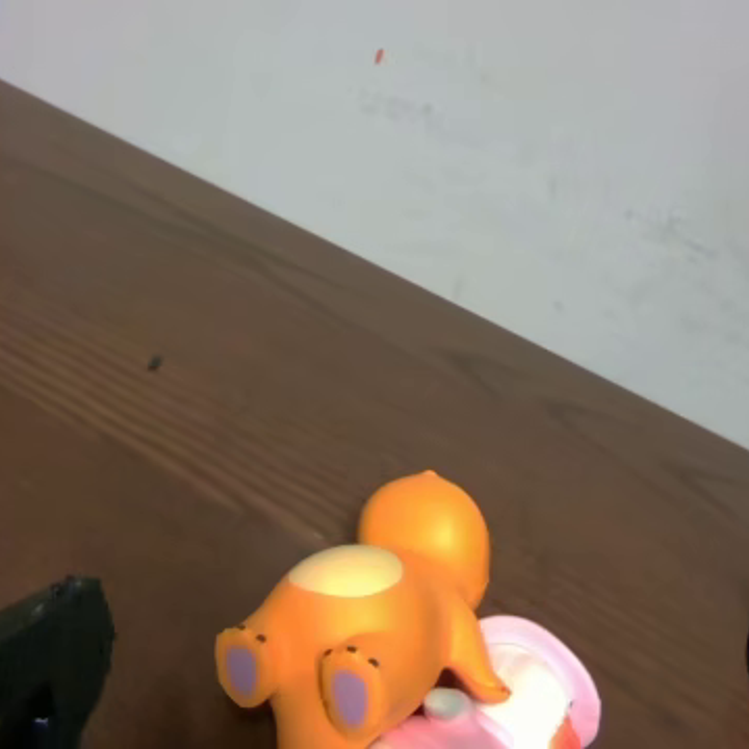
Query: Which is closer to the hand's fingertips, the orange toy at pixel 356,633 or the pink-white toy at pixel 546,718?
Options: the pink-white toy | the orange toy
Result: the orange toy
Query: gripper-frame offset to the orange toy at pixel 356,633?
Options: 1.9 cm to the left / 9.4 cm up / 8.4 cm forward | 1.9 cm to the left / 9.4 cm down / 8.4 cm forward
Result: 1.9 cm to the left / 9.4 cm down / 8.4 cm forward
